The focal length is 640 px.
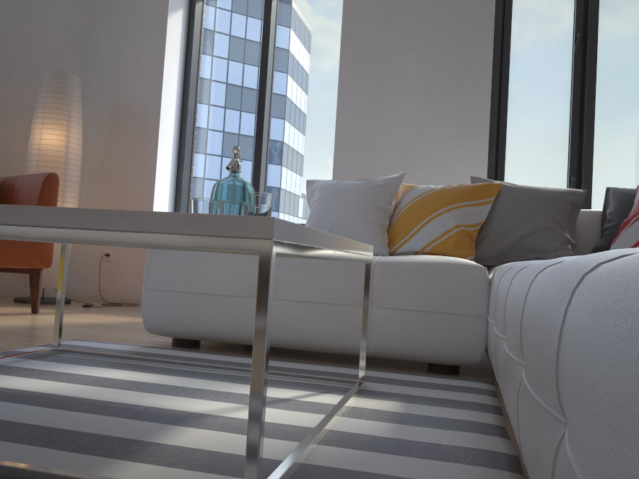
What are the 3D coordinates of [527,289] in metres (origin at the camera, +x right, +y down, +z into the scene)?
(0.35, 0.08, 1.09)

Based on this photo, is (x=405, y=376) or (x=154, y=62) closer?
(x=405, y=376)

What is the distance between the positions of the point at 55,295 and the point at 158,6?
2255mm

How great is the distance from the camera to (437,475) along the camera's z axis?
1.17 m

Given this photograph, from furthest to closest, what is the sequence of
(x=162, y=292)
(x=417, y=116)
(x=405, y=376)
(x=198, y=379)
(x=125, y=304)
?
(x=125, y=304) → (x=417, y=116) → (x=162, y=292) → (x=405, y=376) → (x=198, y=379)

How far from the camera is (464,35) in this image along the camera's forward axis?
13.7 ft

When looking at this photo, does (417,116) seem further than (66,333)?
Yes

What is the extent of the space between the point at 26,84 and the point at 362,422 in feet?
13.3

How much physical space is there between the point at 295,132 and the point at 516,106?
1.61 meters

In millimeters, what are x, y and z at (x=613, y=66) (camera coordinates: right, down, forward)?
(2003, -1180, 4401)

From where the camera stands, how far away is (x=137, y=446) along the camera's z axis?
122 cm

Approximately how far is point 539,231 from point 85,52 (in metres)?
3.60

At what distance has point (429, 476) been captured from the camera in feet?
3.81

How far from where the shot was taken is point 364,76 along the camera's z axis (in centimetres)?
429

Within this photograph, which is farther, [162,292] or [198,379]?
[162,292]

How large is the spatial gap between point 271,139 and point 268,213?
322 cm

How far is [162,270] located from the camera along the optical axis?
2545 millimetres

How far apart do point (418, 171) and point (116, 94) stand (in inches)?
90.2

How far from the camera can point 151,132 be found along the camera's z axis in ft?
15.1

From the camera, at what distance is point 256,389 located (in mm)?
927

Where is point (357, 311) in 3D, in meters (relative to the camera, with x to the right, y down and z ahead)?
(0.14, 0.26, 2.37)

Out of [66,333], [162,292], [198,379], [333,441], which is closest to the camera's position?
[333,441]

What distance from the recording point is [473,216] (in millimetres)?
2941
